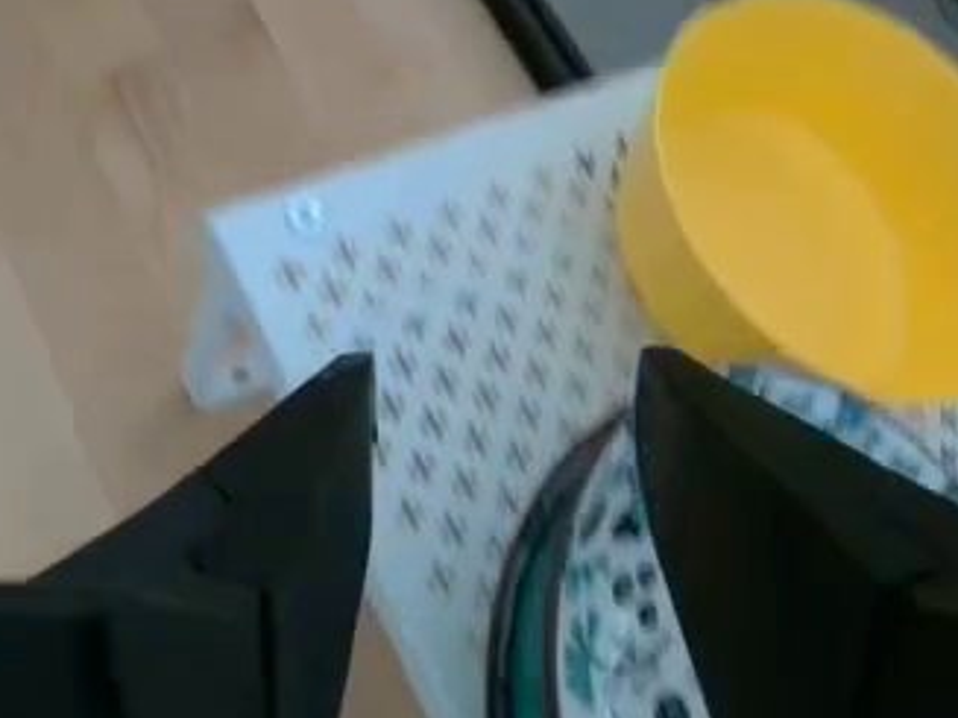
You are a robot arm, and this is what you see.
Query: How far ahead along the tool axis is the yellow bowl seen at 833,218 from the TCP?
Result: 16cm.
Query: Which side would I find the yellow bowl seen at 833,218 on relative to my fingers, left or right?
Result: Right.
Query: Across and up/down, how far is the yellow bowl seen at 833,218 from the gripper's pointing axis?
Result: Right: 11cm / down: 4cm.
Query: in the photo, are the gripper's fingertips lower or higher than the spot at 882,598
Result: Higher.
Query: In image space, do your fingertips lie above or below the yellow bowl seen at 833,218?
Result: Below.
